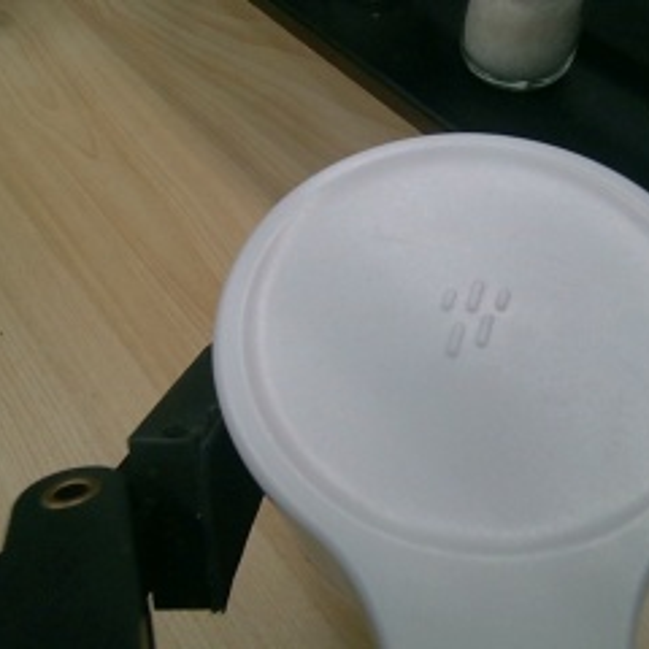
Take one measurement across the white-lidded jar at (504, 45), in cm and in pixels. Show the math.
Actual span ≈ 5.5 cm
Edge pixels: (463, 45), (577, 45)
Span in the image = 577 - 463 = 114 px
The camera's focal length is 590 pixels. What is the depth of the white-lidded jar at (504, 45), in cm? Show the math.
Distance = focal length · actual span / span in the image = 590 · 5.5 / 114 = 28.5 cm
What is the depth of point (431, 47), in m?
0.324
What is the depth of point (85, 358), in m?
0.235
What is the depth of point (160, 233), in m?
0.270
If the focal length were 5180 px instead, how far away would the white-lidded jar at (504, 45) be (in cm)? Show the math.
Distance = focal length · actual span / span in the image = 5180 · 5.5 / 114 = 249.9 cm
